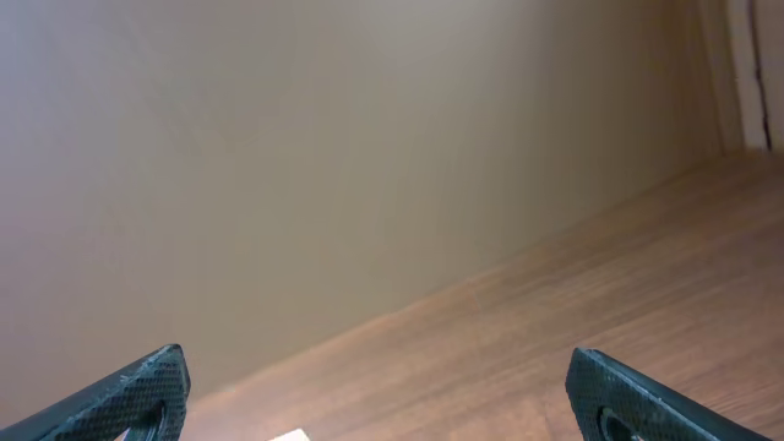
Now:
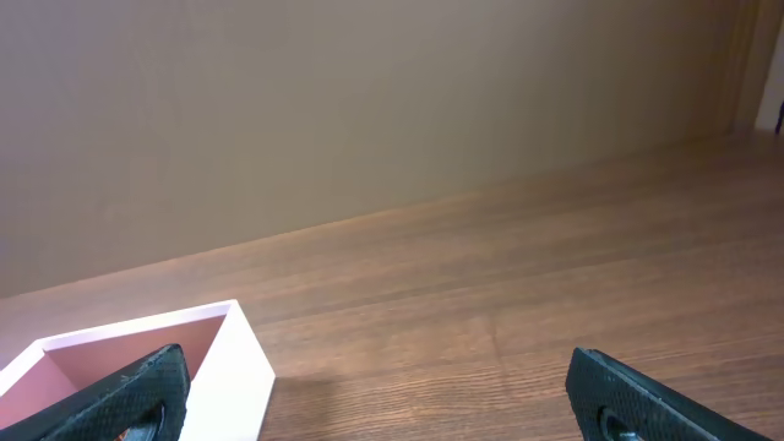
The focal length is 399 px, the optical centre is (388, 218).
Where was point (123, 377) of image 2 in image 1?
on the gripper
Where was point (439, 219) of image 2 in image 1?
[470, 300]
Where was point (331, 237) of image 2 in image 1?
[373, 336]
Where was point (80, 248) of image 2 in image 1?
hidden
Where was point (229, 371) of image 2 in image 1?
out of view
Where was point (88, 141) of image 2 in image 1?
[146, 295]
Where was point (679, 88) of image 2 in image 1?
[661, 129]
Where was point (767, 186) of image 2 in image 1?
[773, 207]
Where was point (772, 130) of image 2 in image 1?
[764, 147]
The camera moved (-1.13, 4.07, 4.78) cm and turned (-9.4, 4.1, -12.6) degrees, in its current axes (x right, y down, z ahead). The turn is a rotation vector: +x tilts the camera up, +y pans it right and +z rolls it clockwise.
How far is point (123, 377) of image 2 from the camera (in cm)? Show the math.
Match in image 1: it moves with the camera, so can't triangulate
Estimated depth ≈ 7.3 cm
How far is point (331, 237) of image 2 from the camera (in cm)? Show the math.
Match in image 1: (373, 336)
Lens distortion: small
With the camera's turn undone = (373, 336) rotated by (9.4, -4.1, 12.6) degrees = (328, 260)
Parallax in y = 260 − 237 = 23 px
Pixels from centre = 260 − 218 = 42 px
Depth = (focal length × move down − pixels from centre × move ahead) ÷ parallax = (399 × 4.07 − 42 × 4.78) ÷ 23 = (1623.93 − 200.76) ÷ 23 = 1423.17 ÷ 23 = 61.9 cm
